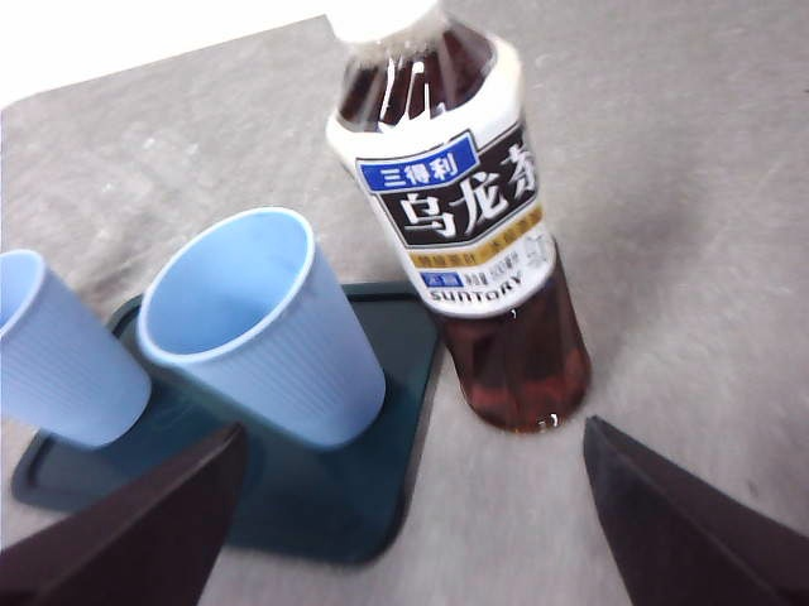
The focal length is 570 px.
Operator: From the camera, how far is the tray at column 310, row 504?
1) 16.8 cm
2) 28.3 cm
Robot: 2
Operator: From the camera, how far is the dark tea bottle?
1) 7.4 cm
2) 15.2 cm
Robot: 2
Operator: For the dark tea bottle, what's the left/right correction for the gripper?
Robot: Right by 0.2 cm.
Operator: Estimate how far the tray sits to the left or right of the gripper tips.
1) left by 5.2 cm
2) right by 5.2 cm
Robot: 1
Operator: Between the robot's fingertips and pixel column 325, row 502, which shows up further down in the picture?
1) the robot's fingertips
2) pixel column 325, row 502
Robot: 2
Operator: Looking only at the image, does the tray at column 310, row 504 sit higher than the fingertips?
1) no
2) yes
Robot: 1
